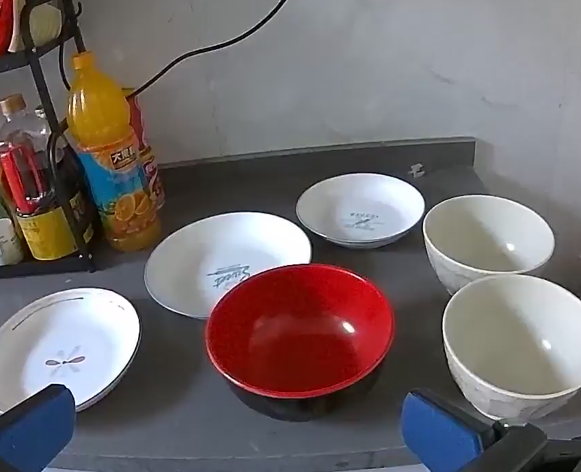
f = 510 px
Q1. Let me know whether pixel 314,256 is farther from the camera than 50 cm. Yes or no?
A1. yes

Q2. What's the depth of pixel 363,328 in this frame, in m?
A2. 0.494 m

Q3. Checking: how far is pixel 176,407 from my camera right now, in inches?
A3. 19.1 in

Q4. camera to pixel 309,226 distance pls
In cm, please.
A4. 68.5 cm

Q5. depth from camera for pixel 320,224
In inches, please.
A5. 28.0 in

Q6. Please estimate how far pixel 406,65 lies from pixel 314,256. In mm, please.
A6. 340 mm

